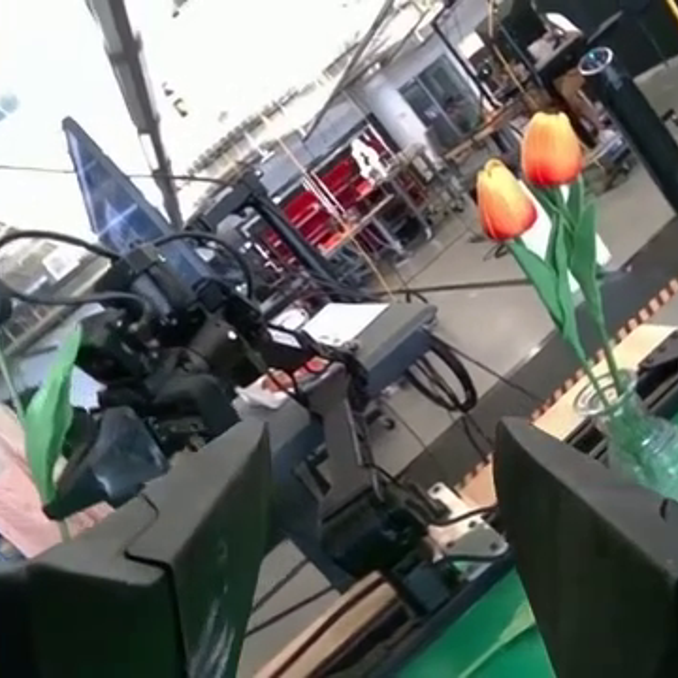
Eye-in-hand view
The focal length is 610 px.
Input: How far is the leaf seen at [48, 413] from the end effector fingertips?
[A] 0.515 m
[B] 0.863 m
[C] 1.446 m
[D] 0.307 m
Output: [D] 0.307 m
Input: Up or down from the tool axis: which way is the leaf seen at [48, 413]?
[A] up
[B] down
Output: [B] down
